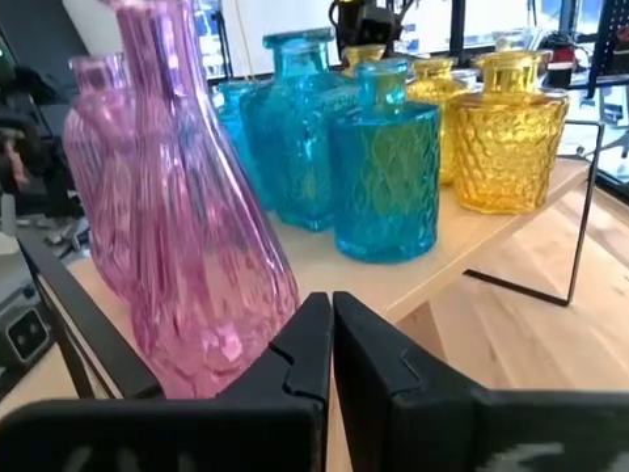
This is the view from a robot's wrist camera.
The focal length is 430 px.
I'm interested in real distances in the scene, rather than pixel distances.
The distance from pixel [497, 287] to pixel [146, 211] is 42 cm.
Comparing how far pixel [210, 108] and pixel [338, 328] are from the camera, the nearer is pixel [338, 328].
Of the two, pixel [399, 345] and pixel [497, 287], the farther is pixel [497, 287].
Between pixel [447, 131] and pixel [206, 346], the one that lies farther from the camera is pixel [447, 131].
